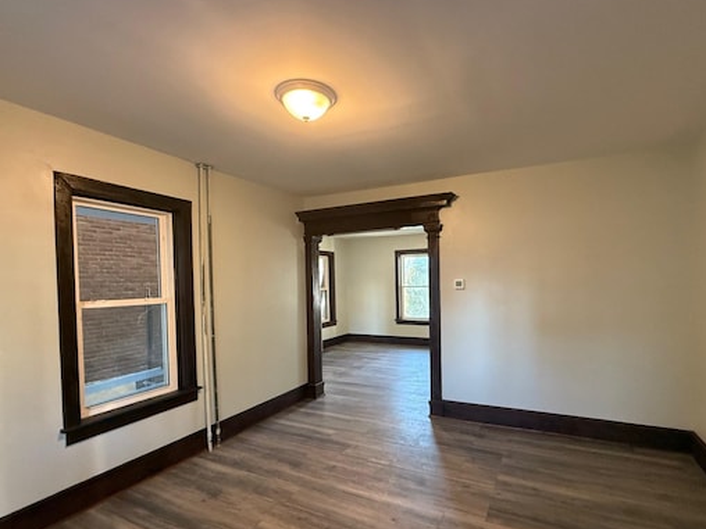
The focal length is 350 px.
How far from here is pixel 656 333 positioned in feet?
8.81

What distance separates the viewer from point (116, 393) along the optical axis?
266 centimetres

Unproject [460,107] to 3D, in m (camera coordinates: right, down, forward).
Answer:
(0.66, -0.93, 2.13)

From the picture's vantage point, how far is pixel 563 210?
309 cm

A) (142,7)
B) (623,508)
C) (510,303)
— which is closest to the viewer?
(142,7)

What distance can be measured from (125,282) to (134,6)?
1.98 metres

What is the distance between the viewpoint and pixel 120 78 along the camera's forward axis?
6.23 feet

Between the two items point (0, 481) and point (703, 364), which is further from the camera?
point (703, 364)

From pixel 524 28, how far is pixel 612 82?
0.77 m

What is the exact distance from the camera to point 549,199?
124 inches

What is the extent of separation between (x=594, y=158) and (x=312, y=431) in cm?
359

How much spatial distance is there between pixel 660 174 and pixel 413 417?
312cm

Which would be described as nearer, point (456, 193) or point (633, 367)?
point (633, 367)

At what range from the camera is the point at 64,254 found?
92.5 inches

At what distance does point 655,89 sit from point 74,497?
167 inches

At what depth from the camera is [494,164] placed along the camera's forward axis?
3.20 meters

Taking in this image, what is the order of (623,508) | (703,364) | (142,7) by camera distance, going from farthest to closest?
(703,364), (623,508), (142,7)

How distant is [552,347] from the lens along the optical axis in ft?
10.0

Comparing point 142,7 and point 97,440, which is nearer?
point 142,7

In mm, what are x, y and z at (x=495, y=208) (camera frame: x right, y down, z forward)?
(1425, -532, 3397)

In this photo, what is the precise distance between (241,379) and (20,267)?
1900 millimetres

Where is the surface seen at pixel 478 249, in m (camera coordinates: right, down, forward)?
(1.29, -0.14, 3.46)

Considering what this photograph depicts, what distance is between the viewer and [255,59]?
170 centimetres
